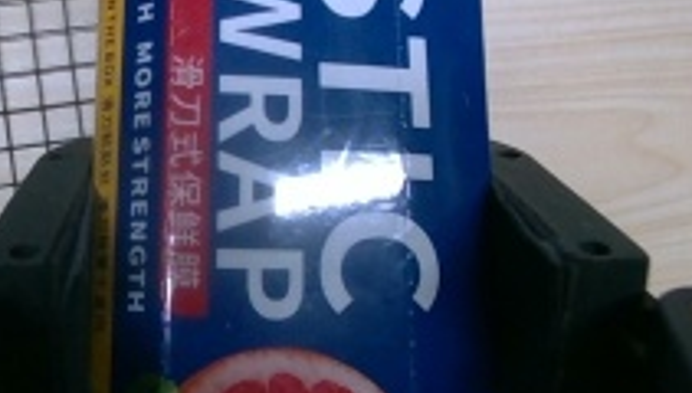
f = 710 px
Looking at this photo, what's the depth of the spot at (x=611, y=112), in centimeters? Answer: 29.8 centimeters
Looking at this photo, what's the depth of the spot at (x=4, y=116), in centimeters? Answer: 23.1 centimeters
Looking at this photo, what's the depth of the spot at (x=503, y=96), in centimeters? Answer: 28.4 centimeters
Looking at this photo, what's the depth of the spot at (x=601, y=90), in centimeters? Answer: 29.6 centimeters
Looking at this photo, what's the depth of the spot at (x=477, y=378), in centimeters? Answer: 8.5 centimeters
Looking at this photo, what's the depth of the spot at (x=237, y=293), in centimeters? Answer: 7.7 centimeters
